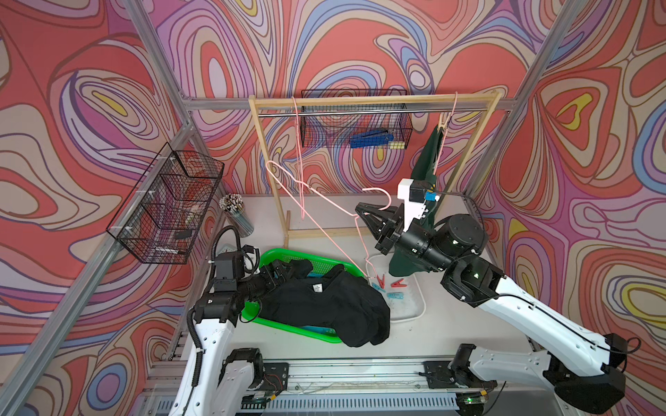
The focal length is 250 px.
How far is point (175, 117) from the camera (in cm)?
89.3
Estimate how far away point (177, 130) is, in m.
0.91
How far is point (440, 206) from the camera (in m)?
0.94
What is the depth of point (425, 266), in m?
0.50
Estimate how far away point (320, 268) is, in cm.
92.0
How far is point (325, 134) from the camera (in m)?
1.03
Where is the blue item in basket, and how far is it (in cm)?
(365, 139), 83.6 cm
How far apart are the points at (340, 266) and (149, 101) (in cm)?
78.4
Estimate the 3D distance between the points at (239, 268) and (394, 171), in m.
0.84
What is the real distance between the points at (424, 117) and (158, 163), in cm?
94.0
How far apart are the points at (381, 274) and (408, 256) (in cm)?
48.4
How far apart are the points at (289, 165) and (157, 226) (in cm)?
57.0
